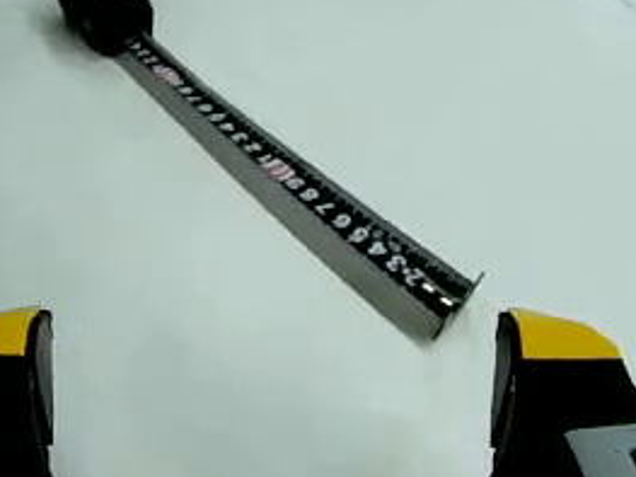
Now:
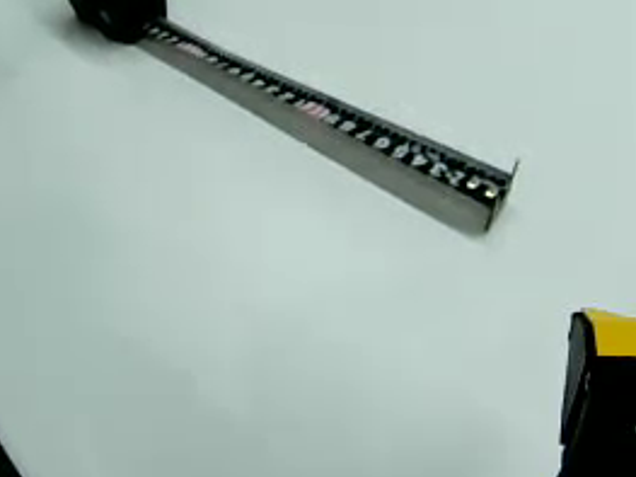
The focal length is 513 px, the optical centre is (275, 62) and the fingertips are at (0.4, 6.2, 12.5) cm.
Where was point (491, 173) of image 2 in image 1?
[453, 277]
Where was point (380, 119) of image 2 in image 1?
[346, 193]
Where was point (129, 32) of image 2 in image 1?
[110, 44]
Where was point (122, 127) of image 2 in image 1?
[81, 151]
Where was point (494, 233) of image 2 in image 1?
[443, 345]
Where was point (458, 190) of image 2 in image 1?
[412, 291]
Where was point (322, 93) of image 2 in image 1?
[291, 150]
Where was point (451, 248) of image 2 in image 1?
[396, 351]
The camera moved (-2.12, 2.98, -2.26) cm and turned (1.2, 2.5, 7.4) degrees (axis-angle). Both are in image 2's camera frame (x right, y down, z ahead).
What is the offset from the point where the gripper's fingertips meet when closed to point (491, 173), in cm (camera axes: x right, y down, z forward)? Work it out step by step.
Same point in image 1: (453, 277)
Lens distortion: too large to triangulate
Depth by eye ≈ 20.0 cm
Right of the camera ≈ 9.1 cm
Down from the camera ≈ 4.7 cm
From the fingertips = (right, down, depth) − fingertips = (9.1, 4.7, 20.0) − (0.4, 6.2, 12.5) = (8.7, -1.5, 7.5) cm
Is that point where the fingertips would close? no
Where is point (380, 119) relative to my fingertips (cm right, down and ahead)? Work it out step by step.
Same point in image 1: (346, 193)
Lens distortion: small
Without the rotation = (346, 193) rotated by (-1.2, -2.5, -7.4) degrees = (341, 195)
Parallax in y = 195 − 119 = 76 px
Pixels from centre = 195 − 62 = 133 px
Depth = (focal length × move down − pixels from centre × move ahead) / parallax = (513 × 2.98 − 133 × (-2.26)) / 76 = (1528.74 − (-300.58)) / 76 = 1829.32 / 76 = 24.1 cm
Right of the camera = (x − centre x) × depth / focal length = (380 − 275) × 24.1 / 513 = 4.9 cm
Down from the camera = (y − centre y) × depth / focal length = (119 − 62) × 24.1 / 513 = 2.7 cm
From the fingertips = (right, down, depth) − fingertips = (4.9, 2.7, 24.1) − (0.4, 6.2, 12.5) = (4.5, -3.5, 11.6) cm
Is that point where the fingertips would close? no
